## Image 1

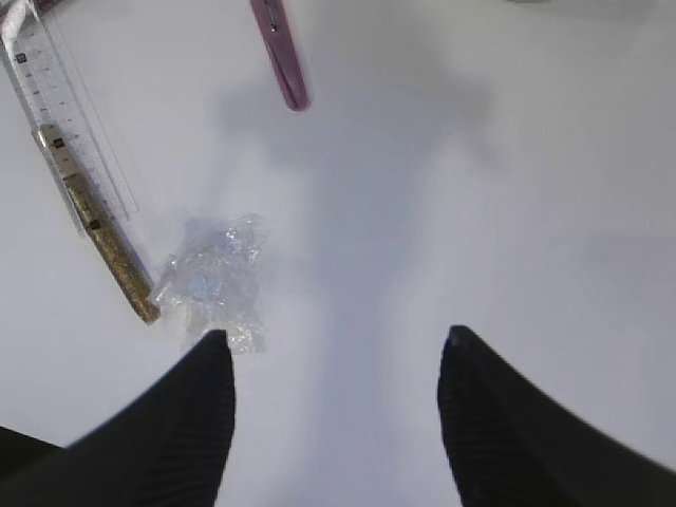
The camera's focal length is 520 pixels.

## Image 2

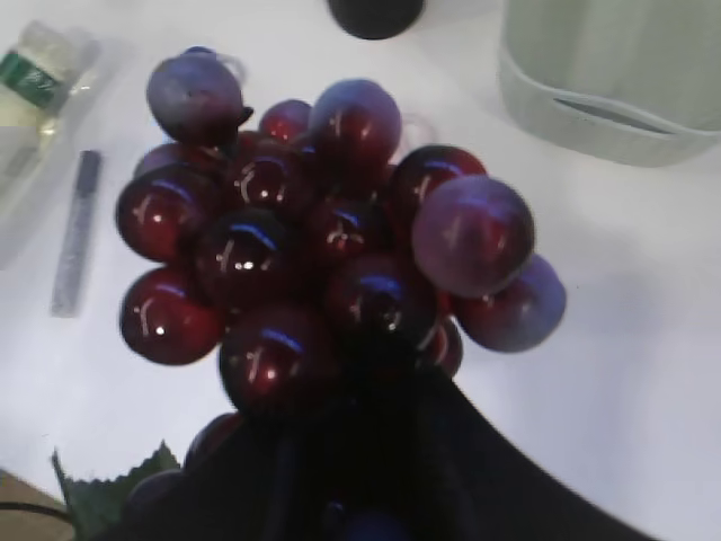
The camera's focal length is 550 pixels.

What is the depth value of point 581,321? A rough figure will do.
37 cm
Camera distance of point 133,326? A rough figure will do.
10 cm
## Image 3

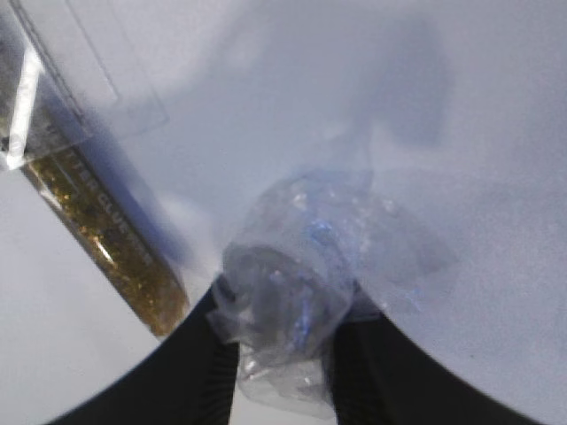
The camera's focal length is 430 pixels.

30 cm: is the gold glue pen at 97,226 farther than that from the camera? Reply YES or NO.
NO
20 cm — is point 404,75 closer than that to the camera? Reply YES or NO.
YES
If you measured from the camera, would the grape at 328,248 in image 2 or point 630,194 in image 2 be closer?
the grape at 328,248 in image 2
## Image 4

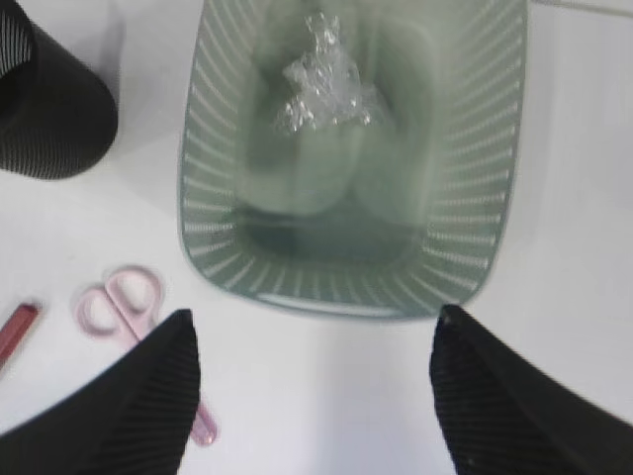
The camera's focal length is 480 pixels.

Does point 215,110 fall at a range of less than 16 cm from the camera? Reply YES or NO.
NO
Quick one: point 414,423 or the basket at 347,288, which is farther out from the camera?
point 414,423
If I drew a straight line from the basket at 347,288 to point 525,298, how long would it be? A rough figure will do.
13 cm
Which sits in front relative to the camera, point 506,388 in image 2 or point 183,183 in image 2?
point 183,183 in image 2
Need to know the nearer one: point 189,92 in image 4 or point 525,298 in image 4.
point 189,92 in image 4
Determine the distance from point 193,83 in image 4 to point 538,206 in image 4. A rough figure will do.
23 cm
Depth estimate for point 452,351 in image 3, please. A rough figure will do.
14 cm
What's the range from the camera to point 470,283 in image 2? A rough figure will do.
9 cm
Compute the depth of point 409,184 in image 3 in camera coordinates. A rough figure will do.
12 cm
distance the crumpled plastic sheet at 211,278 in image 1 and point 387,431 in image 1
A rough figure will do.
16 cm
